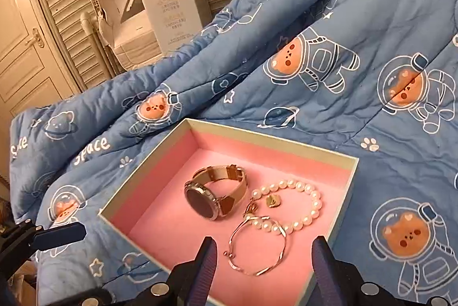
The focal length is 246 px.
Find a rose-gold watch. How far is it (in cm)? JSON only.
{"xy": [212, 195], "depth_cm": 21.4}
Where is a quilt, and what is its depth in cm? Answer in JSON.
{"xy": [443, 160], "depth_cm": 22.6}
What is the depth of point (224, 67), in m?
0.298
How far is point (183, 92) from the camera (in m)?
0.307
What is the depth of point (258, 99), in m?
0.309
